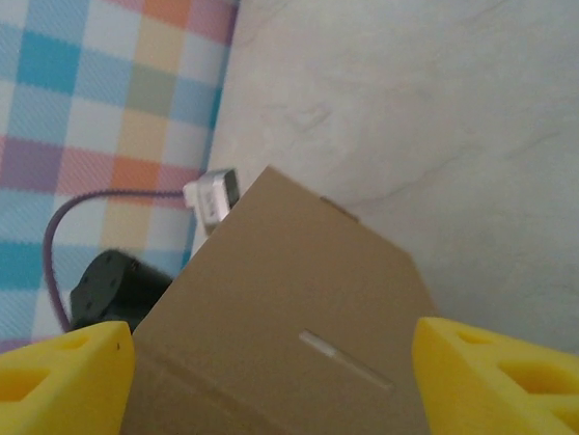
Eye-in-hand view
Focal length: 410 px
Is the cardboard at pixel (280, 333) less than 27 mm from where the fingers end? True or false? false
